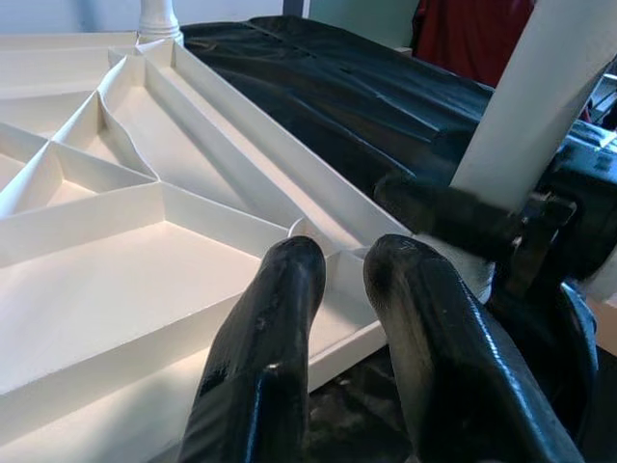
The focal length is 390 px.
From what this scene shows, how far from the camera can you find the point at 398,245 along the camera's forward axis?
8.6 cm

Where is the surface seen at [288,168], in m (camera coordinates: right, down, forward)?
(-0.016, -0.046, 0.292)

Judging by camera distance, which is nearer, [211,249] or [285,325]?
[285,325]

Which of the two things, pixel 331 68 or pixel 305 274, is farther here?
pixel 331 68

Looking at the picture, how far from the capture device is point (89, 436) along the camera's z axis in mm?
143

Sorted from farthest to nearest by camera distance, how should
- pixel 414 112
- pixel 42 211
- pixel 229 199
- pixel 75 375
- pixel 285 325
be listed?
pixel 414 112 → pixel 229 199 → pixel 42 211 → pixel 75 375 → pixel 285 325

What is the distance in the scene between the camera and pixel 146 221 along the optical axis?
0.758 feet

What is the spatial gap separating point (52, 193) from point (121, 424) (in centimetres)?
15.4

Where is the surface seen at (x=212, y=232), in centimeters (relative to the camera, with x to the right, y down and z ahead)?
(-5.7, 0.1, 22.9)

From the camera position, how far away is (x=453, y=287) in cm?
6.9

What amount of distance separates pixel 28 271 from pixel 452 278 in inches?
8.32

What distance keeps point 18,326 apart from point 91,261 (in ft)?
0.15

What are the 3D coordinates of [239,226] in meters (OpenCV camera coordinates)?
(-0.040, -0.003, 0.221)

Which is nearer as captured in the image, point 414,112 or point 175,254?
point 175,254

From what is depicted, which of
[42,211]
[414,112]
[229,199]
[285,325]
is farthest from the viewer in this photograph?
[414,112]

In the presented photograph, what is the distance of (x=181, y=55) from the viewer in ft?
1.33

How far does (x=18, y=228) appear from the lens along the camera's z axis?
193mm

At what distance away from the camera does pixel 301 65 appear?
0.58 metres

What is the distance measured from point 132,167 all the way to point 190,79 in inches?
6.65

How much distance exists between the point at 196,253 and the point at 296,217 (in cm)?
6.2

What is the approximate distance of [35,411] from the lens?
139 millimetres

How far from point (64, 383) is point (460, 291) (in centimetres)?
14.3

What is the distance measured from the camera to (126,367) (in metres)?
0.15
